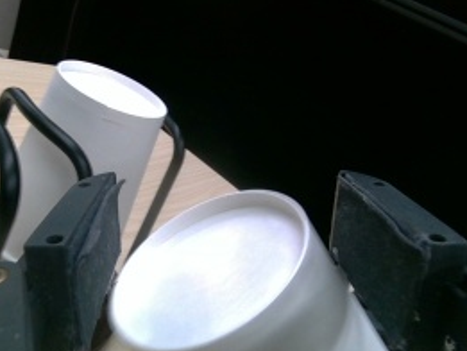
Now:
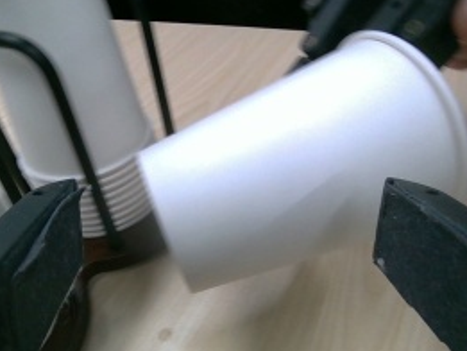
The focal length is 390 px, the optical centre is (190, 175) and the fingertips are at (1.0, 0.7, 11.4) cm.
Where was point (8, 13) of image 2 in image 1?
[80, 121]
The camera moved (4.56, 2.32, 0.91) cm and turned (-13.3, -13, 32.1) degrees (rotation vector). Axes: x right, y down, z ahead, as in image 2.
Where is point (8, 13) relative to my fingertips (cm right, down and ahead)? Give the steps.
Match in image 1: (80, 121)
Lens distortion: small
With the camera's turn undone = (80, 121) rotated by (13.3, 13, -32.1) degrees = (128, 77)
Parallax in x = 128 - 8 = 120 px
Pixels from centre = 128 - 190 = -62 px
Depth = (focal length × move right - pixels from centre × move ahead) / parallax = (390 × 4.56 - (-62) × 0.91) / 120 = (1778.4 - (-56.42)) / 120 = 1834.82 / 120 = 15.3 cm
Right of the camera = (x - centre x) × depth / focal length = (8 - 190) × 15.3 / 390 = -7.1 cm
Down from the camera = (y - centre y) × depth / focal length = (13 - 175) × 15.3 / 390 = -6.4 cm
From the fingertips = (right, down, depth) - fingertips = (-7.1, -6.4, 15.3) - (1.0, 0.7, 11.4) = (-8.1, -7.1, 3.9) cm
Between the fingers? no
